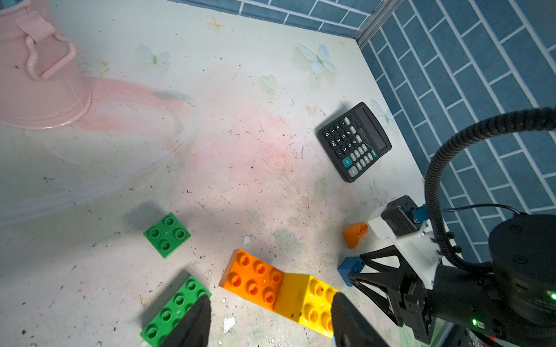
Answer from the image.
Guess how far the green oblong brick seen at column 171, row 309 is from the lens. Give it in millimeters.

197 mm

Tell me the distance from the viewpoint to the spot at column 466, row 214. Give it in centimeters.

53.0 cm

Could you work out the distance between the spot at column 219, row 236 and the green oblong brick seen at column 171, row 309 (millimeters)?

87 mm

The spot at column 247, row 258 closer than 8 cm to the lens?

no

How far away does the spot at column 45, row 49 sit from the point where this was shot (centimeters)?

16.0 cm

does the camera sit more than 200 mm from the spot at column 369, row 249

yes

